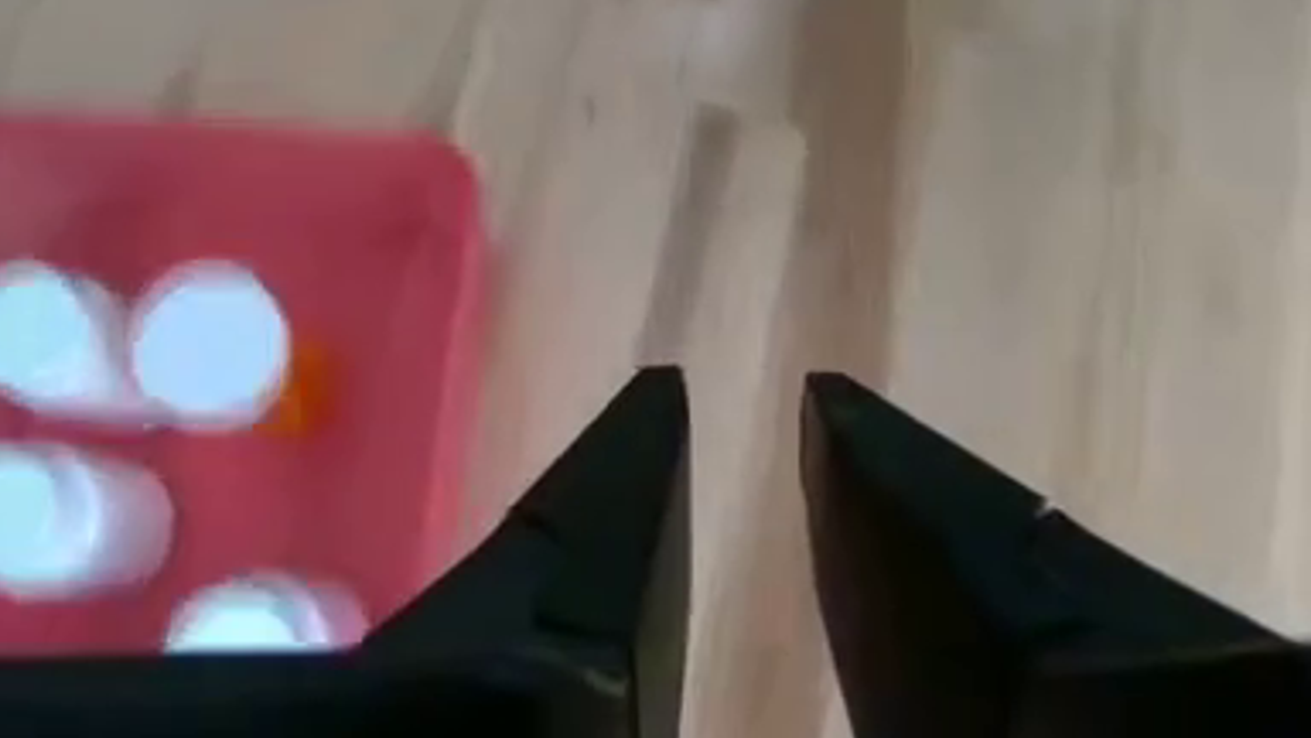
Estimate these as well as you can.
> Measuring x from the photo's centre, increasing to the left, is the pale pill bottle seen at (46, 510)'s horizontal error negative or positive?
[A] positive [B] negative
A
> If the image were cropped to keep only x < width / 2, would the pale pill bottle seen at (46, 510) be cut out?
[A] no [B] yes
A
